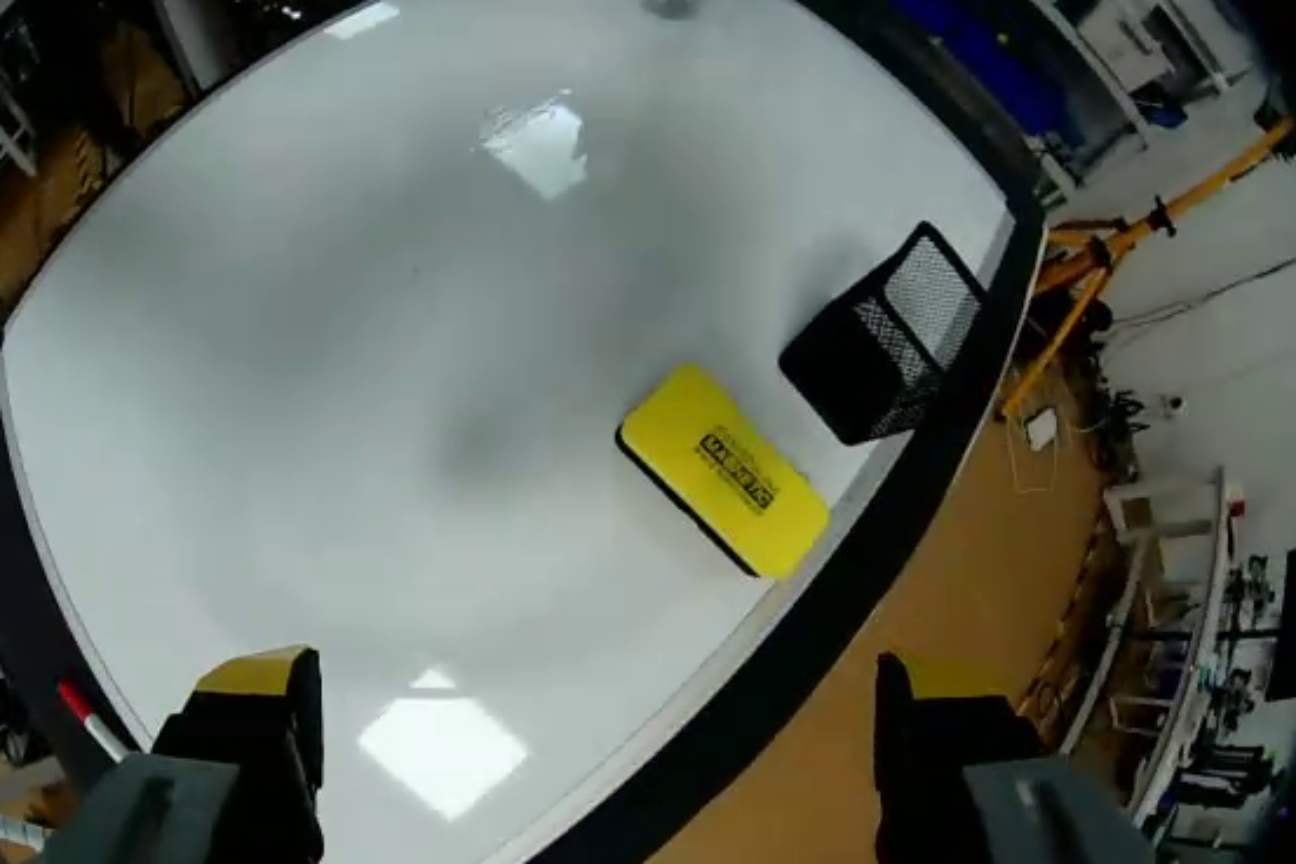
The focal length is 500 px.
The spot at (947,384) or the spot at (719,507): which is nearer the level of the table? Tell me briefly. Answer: It's the spot at (947,384).
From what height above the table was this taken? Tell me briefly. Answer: It's 23.9 cm up.
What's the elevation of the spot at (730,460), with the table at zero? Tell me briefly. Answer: Its height is 2.5 cm.
